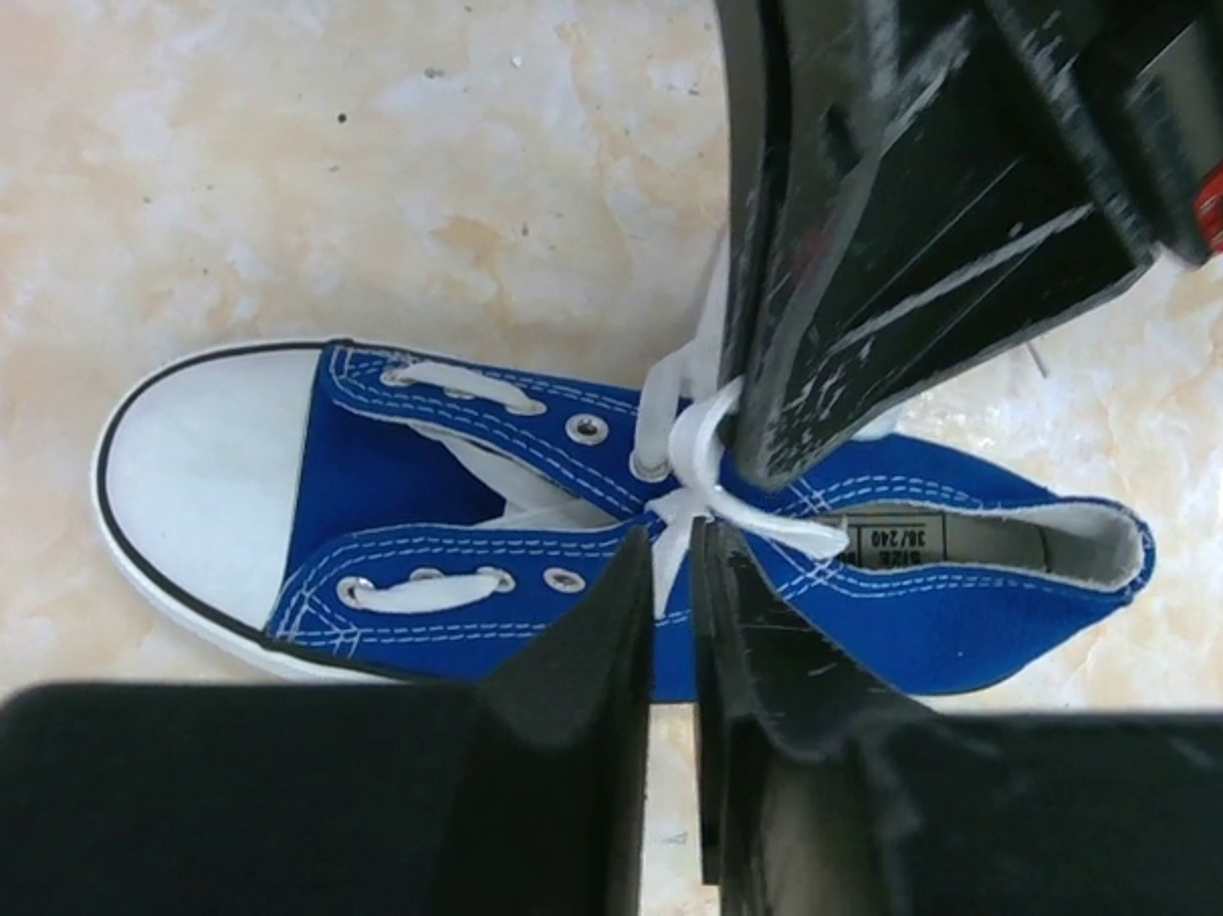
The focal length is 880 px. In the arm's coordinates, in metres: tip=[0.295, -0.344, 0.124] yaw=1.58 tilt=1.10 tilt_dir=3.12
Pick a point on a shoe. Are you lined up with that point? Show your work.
Shoe: at (374, 501)
Going straight down, the gripper lands at: (671, 562)
Gap right in the image ≈ -0.069 m
Gap up in the image ≈ 0.016 m
Image right, in the arm's axes = (cos(yaw), sin(yaw)) = (cos(1.58), sin(1.58)) = (-0.009, 1.000)
Image up, in the arm's axes = (-sin(yaw), cos(yaw)) = (-1.000, -0.009)
Move = gap right × image right + gap up × image up = -0.069 × (-0.009, 1.000) + 0.016 × (-1.000, -0.009) = (-0.015, -0.069) m
New position = tip + move = (0.295, -0.344) + (-0.015, -0.069) = (0.280, -0.413) m
Length of the move = √((-0.015)² + (-0.069)²) = 0.071 m
Lined up (within 0.02 m)? 0.071 ≥ 0.02, so no
